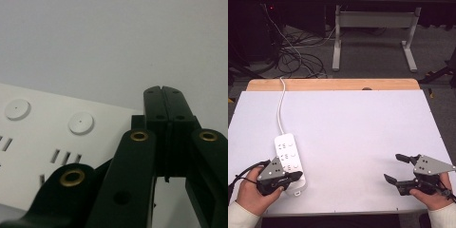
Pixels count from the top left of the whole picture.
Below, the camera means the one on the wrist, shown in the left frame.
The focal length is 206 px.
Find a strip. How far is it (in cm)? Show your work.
Location: (16, 143)
Endpoints: (19, 207), (42, 93)
Size in the image = √((42 − 19)² + (207 − 93)²) = 116 px
True size ≈ 6.8 cm
Distance = focal length × true size / size in the image = 206 × 6.8 / 116 = 12.1 cm
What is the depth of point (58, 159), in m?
0.11
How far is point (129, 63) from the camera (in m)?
0.19
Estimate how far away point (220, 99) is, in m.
0.17
